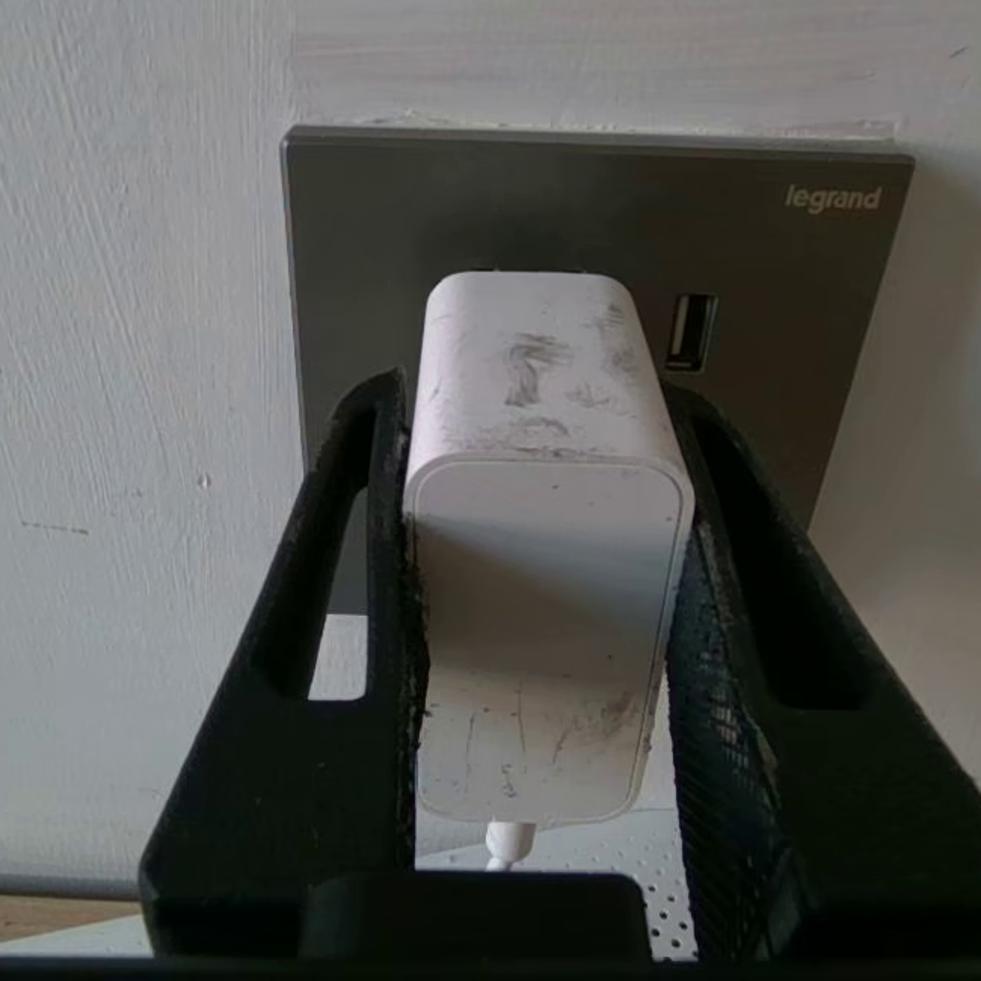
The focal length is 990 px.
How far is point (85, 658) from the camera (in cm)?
20.7
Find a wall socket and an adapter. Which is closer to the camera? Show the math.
Wall socket: pixel (774, 287), depth ≈ 14.6 cm
Adapter: pixel (545, 527), depth ≈ 10.1 cm
Comparison: 10.1 < 14.6
Closer: adapter
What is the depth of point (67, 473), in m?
0.18
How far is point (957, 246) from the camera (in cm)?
14.9
